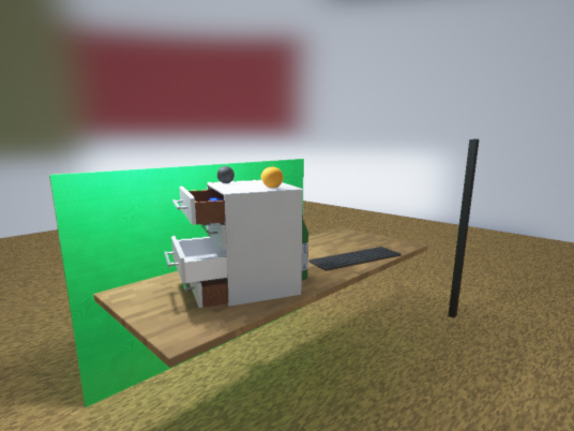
what depth is the keyboard at <353, 258> at
Answer:
1.68 meters
what depth is pixel <207, 298> at
Answer:
1.20 meters
Could you tell me how far apart pixel <207, 298> and pixel <202, 252> really are?
Answer:
0.28 meters
depth of pixel <259, 359>
Answer:
2.06 meters
What's the z-distance of pixel <442, 428> from the camera?
Answer:
1.59 meters
Any idea how far the keyboard at <353, 258> is from pixel <259, 359>?
Answer:
0.86 meters
From this vantage point, how far off is pixel <202, 252>?
Answer:
1.44 meters
What's the as-the-crow-flies distance from pixel <197, 195> to pixel <442, 428>?
Answer:
1.43 meters
